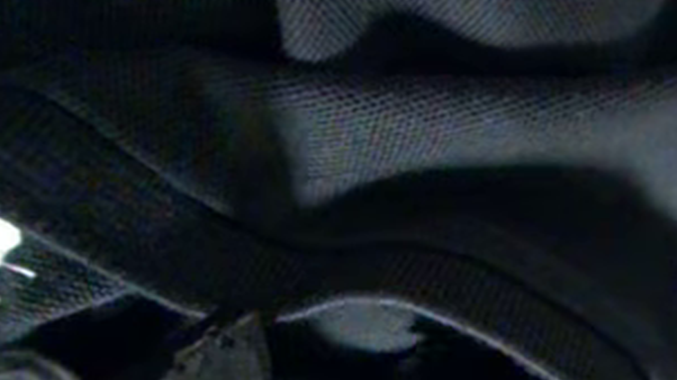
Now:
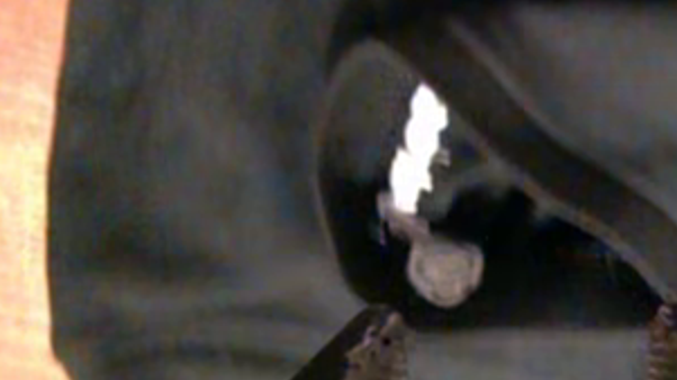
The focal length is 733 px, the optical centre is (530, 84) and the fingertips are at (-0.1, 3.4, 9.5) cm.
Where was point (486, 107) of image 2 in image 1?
[104, 200]
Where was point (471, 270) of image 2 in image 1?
out of view
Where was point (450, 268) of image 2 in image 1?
out of view
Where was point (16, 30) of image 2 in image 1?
out of view
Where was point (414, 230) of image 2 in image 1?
out of view
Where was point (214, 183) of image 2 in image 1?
out of view
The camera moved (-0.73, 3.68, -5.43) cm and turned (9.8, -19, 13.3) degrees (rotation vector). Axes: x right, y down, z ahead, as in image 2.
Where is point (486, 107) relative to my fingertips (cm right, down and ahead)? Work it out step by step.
Match in image 1: (104, 200)
Lens distortion: small
Corrected for the turn = (104, 200) rotated by (-9.8, 19, -13.3) degrees = (419, 375)
Disparity in y = 375 - 107 = 268 px
Pixels from centre = 375 - 84 = 291 px
Depth = (focal length · move down - pixels from centre · move ahead) / disparity = (733 · 3.68 - 291 · (-5.43)) / 268 = (2697.44 - (-1580.13)) / 268 = 4277.57 / 268 = 16.0 cm
Right of the camera = (x - centre x) · depth / focal length = (486 - 530) · 16.0 / 733 = -1.0 cm
Down from the camera = (y - centre y) · depth / focal length = (107 - 84) · 16.0 / 733 = 0.5 cm
From the fingertips = (right, down, depth) - fingertips = (-1.0, 0.5, 16.0) - (-0.1, 3.4, 9.5) = (-0.9, -2.9, 6.5) cm
Between the fingers? no
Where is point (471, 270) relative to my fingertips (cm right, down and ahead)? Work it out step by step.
Match in image 1: out of view, so can't triangulate
Depth ≈ 17.3 cm
Right of the camera = (x - centre x) · depth / focal length = (471 - 530) · 17.3 / 733 = -1.4 cm
Down from the camera = (y - centre y) · depth / focal length = (270 - 84) · 17.3 / 733 = 4.4 cm
From the fingertips = (right, down, depth) - fingertips = (-1.4, 4.4, 17.3) - (-0.1, 3.4, 9.5) = (-1.3, 1.0, 7.8) cm
Between the fingers? no
